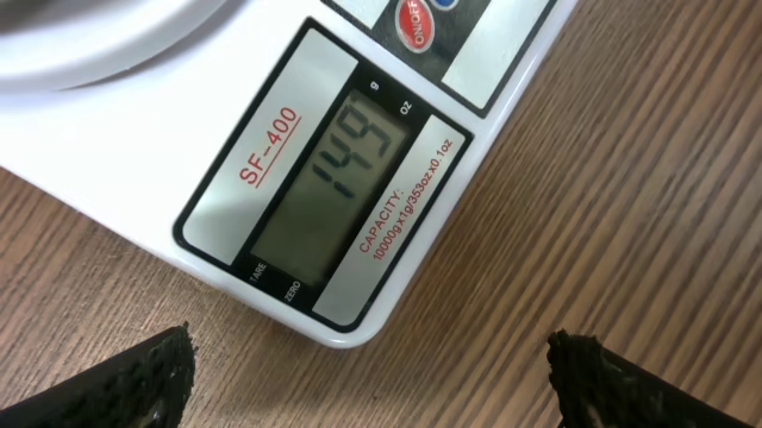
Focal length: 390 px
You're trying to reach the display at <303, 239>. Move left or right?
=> The display at <303, 239>? left.
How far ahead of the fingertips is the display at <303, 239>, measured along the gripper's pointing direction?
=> About 0.8 in, forward only.
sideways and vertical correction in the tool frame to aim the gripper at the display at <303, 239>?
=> You'd move 0.8 in to the left and 0.8 in up.
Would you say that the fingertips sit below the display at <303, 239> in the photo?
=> Yes.
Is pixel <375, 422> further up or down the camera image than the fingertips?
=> Pixel <375, 422> is further down in the camera image.
